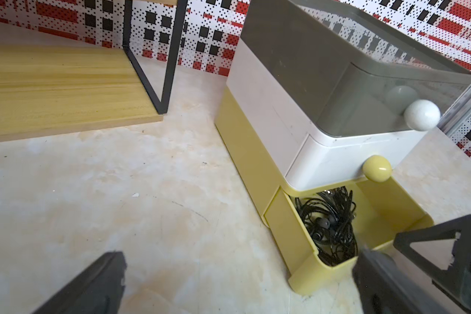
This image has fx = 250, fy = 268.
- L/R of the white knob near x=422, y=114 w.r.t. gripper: right
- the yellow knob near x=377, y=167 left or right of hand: right
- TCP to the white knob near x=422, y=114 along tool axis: 150 mm
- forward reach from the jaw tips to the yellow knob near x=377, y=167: 161 mm
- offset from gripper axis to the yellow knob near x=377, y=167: right: 152 mm, down: 77 mm
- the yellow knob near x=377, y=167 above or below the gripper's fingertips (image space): above
